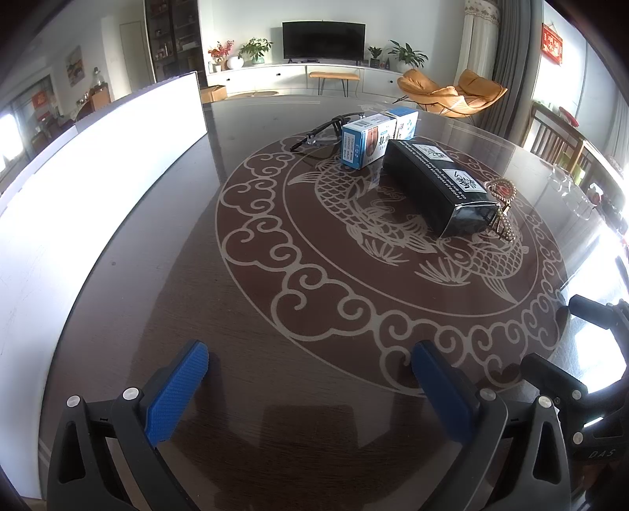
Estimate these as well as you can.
i need the depth for the spot at pixel [254, 357]
(in m)
About 0.113 m
Find the distance between the spot at pixel [165, 256] and the camera. (in m)
About 0.151 m
distance camera the spot at pixel [183, 355]
(in m)
About 0.090 m
How much distance separates the camera from the spot at pixel [445, 247], in m?
About 0.155 m
From the camera, how far is the spot at pixel [116, 334], in m?
About 0.115 m
